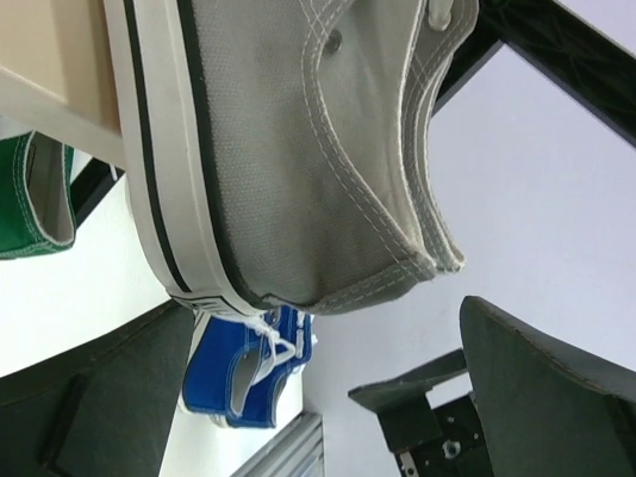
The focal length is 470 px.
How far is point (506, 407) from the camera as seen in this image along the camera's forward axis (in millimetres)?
109

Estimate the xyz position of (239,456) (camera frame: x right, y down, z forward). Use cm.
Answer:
(-10.1, 28.1, 59.4)

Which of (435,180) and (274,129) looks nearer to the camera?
(274,129)

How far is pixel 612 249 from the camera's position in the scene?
613 millimetres

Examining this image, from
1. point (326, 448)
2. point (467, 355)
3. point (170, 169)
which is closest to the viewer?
point (170, 169)

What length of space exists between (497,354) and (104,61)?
0.418ft

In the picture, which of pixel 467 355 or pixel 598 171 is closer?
pixel 467 355

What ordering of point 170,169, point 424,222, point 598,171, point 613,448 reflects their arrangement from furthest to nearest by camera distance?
point 598,171 → point 424,222 → point 170,169 → point 613,448

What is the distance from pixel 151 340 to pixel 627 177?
0.667 m

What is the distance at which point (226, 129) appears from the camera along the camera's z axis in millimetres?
119

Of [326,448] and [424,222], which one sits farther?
[326,448]

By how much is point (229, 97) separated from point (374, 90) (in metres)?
0.047

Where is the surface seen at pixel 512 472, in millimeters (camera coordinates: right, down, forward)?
(45, 54, 106)

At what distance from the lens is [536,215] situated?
0.646 m

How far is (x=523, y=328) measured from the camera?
11.0cm

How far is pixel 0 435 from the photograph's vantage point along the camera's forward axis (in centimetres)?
6.3

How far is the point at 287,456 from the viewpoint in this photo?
0.703 meters

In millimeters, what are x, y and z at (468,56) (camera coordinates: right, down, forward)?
(77, -93, 239)

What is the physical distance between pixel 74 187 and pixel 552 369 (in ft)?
1.147

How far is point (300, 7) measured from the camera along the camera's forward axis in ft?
0.419

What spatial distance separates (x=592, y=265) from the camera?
62.4 centimetres

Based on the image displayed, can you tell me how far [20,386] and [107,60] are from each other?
0.285ft

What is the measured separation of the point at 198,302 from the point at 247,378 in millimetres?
382
